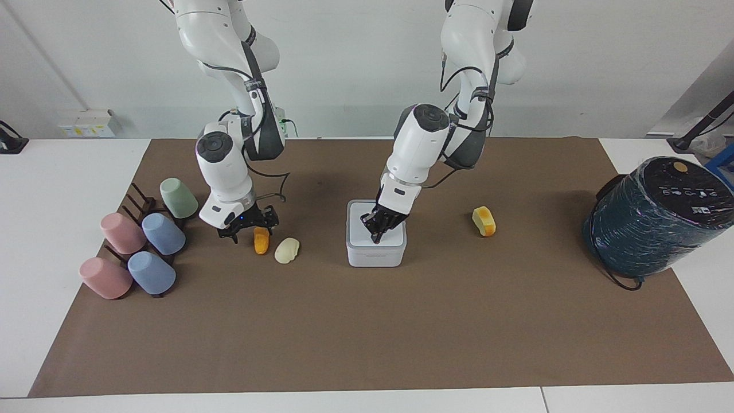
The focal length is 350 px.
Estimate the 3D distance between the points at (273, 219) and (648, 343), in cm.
97.9
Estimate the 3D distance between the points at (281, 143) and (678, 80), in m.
2.201
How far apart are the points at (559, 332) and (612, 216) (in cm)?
32.5
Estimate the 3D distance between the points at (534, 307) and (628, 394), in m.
0.254
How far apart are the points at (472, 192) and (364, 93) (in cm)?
98.0
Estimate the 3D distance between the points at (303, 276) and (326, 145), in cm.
49.5
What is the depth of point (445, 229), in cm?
103.4
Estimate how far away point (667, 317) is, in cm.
90.0
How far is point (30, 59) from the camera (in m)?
1.598
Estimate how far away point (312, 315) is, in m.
0.875
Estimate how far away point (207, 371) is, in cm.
79.3
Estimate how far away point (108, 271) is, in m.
0.820
